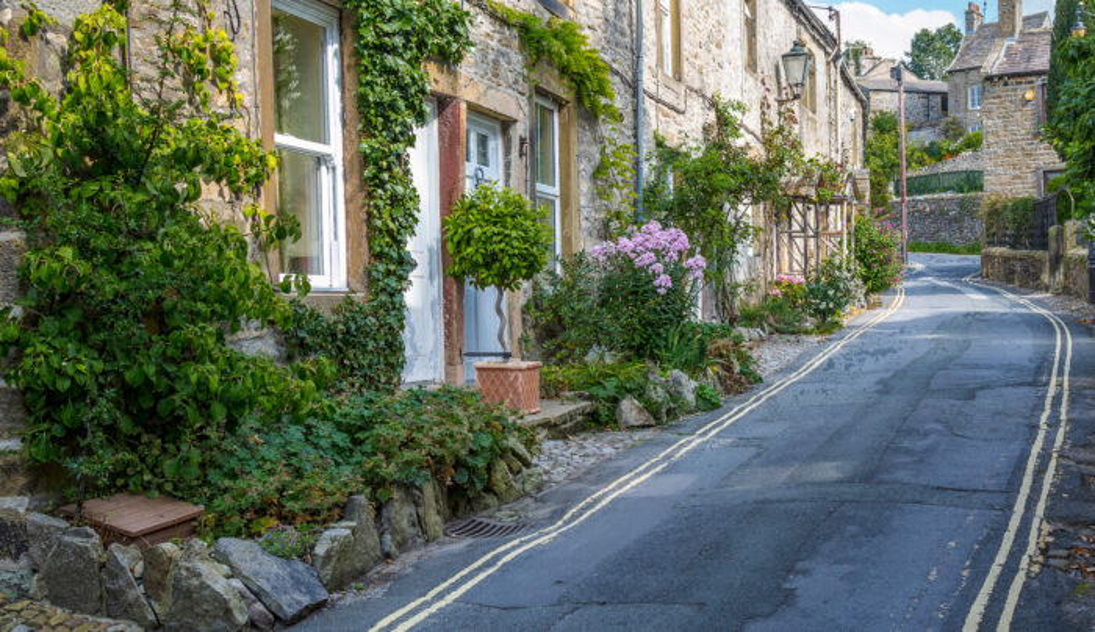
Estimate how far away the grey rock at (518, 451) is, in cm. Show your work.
Opposite edges: (506, 439), (532, 465)
Physical size ≈ 27.0 cm
Size in pixels = sqrt((532 - 506)^2 + (465 - 439)^2) = 37 px
Focal length ≈ 910 px
Distance = focal length * physical size / size in pixels = 910 * 27.0 / 37 = 664.1 cm
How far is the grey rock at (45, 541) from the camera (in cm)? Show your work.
Opposite edges: (36, 512), (36, 570)
Physical size ≈ 27.2 cm
Size in pixels = 570 - 512 = 58 px
Distance = focal length * physical size / size in pixels = 910 * 27.2 / 58 = 426.8 cm
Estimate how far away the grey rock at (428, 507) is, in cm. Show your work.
Opposite edges: (426, 481), (434, 541)
Physical size ≈ 36.9 cm
Size in pixels = sqrt((434 - 426)^2 + (541 - 481)^2) = 61 px
Distance = focal length * physical size / size in pixels = 910 * 36.9 / 61 = 550.5 cm
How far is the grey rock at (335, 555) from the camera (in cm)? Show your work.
Opposite edges: (331, 527), (334, 591)
Physical size ≈ 32.9 cm
Size in pixels = sqrt((334 - 331)^2 + (591 - 527)^2) = 64 px
Distance = focal length * physical size / size in pixels = 910 * 32.9 / 64 = 467.8 cm
